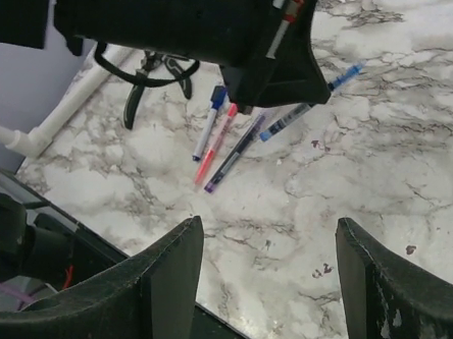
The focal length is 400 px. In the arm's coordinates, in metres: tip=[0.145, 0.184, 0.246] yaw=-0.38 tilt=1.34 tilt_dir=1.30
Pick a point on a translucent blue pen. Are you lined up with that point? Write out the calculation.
Translucent blue pen: pixel (356, 68)
Going straight down, the gripper lands at: (398, 305)
Offset right in the image ≈ -0.011 m
Offset up in the image ≈ 0.254 m
Image right, in the arm's axes = (cos(yaw), sin(yaw)) = (cos(-0.38), sin(-0.38)) = (0.929, -0.371)
Image up, in the arm's axes = (-sin(yaw), cos(yaw)) = (0.371, 0.929)
Move = offset right × image right + offset up × image up = -0.011 × (0.929, -0.371) + 0.254 × (0.371, 0.929) = (0.084, 0.240) m
Goal = tip + move = (0.145, 0.184) + (0.084, 0.240) = (0.229, 0.424) m
Length of the move = √(0.084² + 0.240²) = 0.254 m
Lined up (within 0.02 m)? 0.254 ≥ 0.02, so no
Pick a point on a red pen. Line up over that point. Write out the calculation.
Red pen: pixel (224, 126)
Going straight down, the gripper lands at: (398, 305)
Offset right in the image ≈ -0.181 m
Offset up in the image ≈ 0.225 m
Image right, in the arm's axes = (cos(yaw), sin(yaw)) = (cos(-0.38), sin(-0.38)) = (0.929, -0.371)
Image up, in the arm's axes = (-sin(yaw), cos(yaw)) = (0.371, 0.929)
Move = offset right × image right + offset up × image up = -0.181 × (0.929, -0.371) + 0.225 × (0.371, 0.929) = (-0.085, 0.276) m
Goal = tip + move = (0.145, 0.184) + (-0.085, 0.276) = (0.060, 0.460) m
Length of the move = √((-0.085)² + 0.276²) = 0.289 m
Lined up before moving (within 0.02 m)? 0.289 ≥ 0.02, so no
